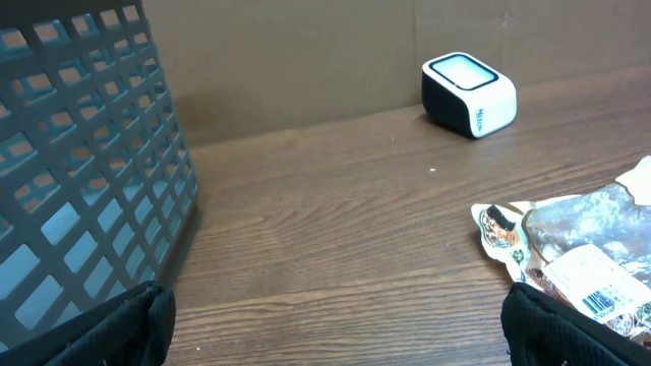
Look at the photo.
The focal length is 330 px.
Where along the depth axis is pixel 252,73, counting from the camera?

56.4 centimetres

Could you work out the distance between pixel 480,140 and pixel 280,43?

34.6 centimetres

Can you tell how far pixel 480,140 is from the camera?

45.6 centimetres

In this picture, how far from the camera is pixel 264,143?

57.5 centimetres

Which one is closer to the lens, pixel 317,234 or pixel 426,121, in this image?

pixel 317,234

